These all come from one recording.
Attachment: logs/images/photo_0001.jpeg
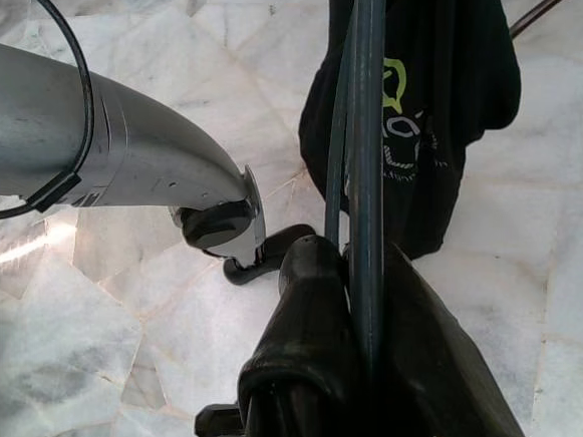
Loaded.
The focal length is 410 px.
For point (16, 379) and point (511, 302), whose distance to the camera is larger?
point (16, 379)

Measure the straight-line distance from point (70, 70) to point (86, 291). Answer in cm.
70.9 cm

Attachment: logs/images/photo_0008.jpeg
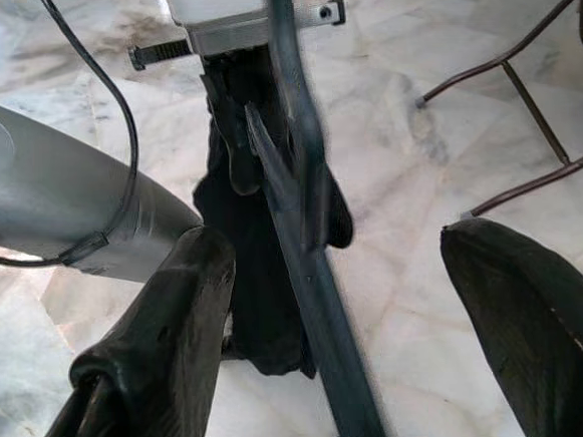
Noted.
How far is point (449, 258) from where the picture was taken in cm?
9.8 cm

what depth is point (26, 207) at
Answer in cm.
24.7 cm

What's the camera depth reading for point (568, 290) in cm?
6.4 cm

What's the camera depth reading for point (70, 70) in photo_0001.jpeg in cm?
24.6 cm

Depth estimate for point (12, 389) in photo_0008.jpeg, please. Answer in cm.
78.5 cm

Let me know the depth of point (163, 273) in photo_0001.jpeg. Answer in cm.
81.3 cm

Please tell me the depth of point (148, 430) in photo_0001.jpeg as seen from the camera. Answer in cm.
72.1 cm

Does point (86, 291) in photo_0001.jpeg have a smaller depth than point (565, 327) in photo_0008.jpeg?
nope

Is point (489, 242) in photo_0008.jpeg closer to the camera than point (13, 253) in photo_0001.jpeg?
yep

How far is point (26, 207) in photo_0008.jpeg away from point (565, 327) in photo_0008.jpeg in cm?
27.8 cm

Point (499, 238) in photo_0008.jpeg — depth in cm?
8.1 cm

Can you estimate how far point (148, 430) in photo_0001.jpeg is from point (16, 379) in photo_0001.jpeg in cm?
32.1 cm

